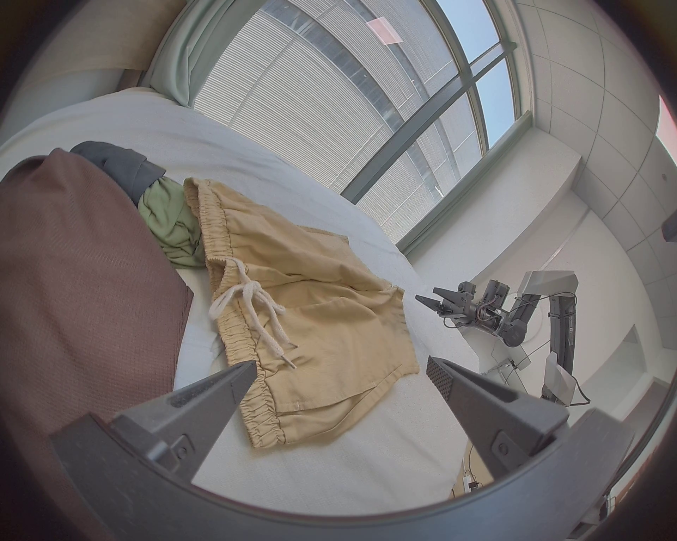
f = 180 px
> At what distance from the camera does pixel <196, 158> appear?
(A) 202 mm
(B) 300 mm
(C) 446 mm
(B)
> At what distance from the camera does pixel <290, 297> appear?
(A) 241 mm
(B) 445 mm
(A)
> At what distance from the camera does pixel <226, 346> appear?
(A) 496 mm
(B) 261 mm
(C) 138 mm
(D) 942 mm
(C)
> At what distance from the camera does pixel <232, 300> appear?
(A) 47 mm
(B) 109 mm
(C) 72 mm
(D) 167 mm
(D)
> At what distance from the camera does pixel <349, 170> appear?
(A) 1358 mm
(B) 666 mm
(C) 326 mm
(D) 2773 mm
(A)
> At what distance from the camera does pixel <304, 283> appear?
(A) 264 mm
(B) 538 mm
(A)
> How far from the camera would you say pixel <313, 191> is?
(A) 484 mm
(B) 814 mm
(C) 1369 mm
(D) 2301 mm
(B)
